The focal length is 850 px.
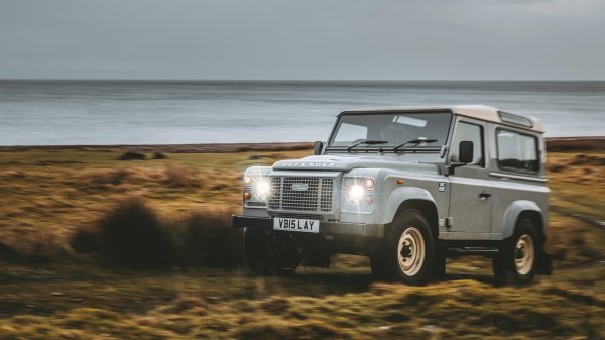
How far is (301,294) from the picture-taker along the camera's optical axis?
28.2ft

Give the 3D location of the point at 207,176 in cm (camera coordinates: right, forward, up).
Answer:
(-224, 1989, -14)

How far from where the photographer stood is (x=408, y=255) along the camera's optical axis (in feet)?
29.7

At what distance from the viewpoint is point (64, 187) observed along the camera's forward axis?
17.4m

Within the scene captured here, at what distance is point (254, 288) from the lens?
8906 mm

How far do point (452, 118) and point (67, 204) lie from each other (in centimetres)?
834

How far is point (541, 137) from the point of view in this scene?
38.6ft

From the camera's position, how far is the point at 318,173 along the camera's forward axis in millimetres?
8859

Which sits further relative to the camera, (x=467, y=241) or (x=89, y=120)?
(x=89, y=120)

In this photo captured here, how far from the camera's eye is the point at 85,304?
7562mm

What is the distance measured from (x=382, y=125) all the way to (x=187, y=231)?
340 centimetres

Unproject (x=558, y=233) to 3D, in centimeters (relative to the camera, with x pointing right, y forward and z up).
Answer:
(443, 1464, -110)

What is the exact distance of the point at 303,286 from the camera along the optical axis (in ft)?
30.6

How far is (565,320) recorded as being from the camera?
6.99 m

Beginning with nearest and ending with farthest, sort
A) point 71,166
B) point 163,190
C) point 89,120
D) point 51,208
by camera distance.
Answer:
1. point 51,208
2. point 163,190
3. point 71,166
4. point 89,120

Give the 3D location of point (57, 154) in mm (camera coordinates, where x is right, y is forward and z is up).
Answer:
(-7388, 25547, 457)

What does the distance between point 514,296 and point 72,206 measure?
9541mm

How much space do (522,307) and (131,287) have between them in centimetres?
402

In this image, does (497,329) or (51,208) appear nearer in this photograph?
(497,329)

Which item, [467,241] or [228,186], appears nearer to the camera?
[467,241]

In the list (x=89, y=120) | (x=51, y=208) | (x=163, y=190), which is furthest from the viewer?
(x=89, y=120)

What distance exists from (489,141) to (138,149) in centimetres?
2583

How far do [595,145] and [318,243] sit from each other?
30472mm
